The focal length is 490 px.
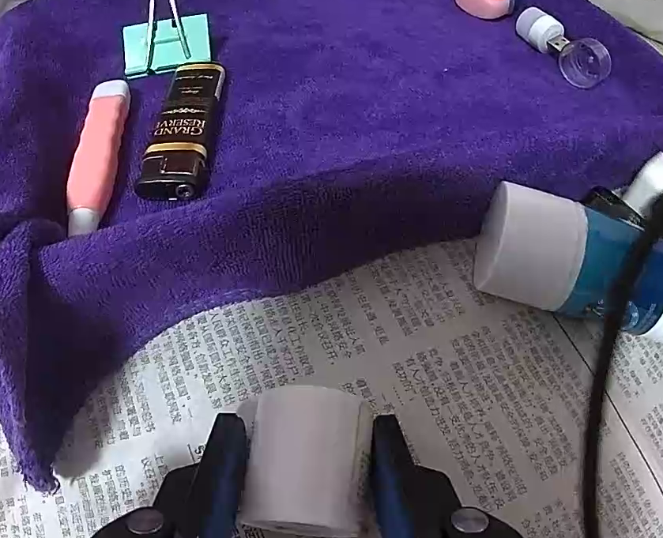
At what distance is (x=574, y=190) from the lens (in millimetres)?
171

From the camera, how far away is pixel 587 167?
0.163 m

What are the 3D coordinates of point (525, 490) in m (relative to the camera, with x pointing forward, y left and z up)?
(0.118, -0.055, -0.061)

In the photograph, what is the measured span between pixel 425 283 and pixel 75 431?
0.116m

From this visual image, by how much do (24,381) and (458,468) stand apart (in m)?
0.112

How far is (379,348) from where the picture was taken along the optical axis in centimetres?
14.1

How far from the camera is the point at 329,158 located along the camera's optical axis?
7.04 inches

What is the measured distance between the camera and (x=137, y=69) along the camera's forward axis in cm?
20.2

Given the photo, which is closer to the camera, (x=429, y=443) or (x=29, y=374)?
(x=29, y=374)

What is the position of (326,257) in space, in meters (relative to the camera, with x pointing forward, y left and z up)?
(0.143, 0.001, 0.003)

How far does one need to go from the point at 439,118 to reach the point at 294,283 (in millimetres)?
105

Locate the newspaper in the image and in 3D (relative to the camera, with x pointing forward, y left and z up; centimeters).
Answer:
[471,389], at (13.5, -4.1, -3.5)

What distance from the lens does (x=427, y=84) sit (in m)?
0.215

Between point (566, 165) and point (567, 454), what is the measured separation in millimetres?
97

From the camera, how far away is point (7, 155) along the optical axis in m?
0.132

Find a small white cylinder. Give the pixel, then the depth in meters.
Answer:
(304, 460), 0.097 meters

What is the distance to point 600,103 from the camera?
229 mm

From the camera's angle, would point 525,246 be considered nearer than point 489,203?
Yes
